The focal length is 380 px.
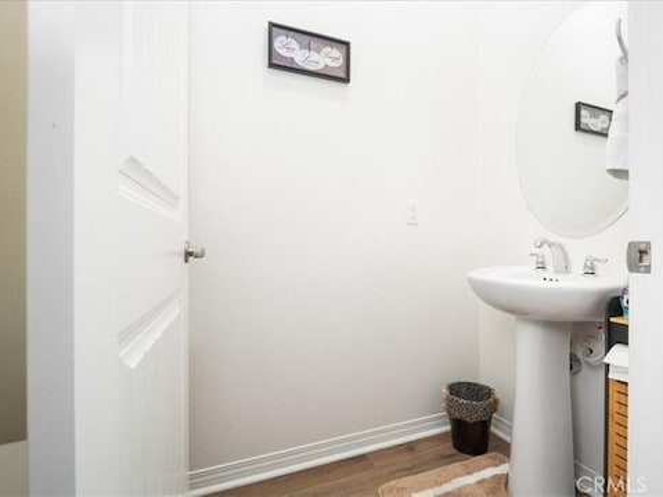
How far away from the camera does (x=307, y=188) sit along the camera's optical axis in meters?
1.55

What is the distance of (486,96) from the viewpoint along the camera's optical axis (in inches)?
69.4

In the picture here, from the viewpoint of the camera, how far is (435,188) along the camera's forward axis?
175 centimetres

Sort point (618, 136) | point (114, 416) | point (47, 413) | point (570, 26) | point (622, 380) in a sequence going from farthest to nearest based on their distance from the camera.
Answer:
point (570, 26), point (618, 136), point (622, 380), point (114, 416), point (47, 413)

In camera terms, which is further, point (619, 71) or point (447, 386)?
point (447, 386)

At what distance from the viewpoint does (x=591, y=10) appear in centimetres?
130

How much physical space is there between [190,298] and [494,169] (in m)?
1.41

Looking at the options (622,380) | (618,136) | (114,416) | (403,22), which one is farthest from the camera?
(403,22)

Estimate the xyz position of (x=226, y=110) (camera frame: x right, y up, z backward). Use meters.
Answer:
(-0.37, 0.50, -1.43)

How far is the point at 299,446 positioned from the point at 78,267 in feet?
4.62

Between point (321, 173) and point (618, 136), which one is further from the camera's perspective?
point (321, 173)

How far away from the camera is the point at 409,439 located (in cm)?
167

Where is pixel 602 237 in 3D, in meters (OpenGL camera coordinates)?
(0.97, 0.04, -1.25)

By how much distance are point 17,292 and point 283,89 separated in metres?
1.30

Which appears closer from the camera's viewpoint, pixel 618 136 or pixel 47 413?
pixel 47 413

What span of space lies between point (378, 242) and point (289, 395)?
0.72 m

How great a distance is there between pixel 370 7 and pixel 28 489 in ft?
5.97

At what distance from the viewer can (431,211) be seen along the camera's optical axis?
1.74m

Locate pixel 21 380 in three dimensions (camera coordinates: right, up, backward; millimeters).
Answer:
(-286, -123, -390)

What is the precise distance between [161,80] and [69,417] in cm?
56

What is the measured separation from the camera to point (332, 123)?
157cm

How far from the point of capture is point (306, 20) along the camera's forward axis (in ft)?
5.02

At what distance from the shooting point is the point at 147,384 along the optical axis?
606mm
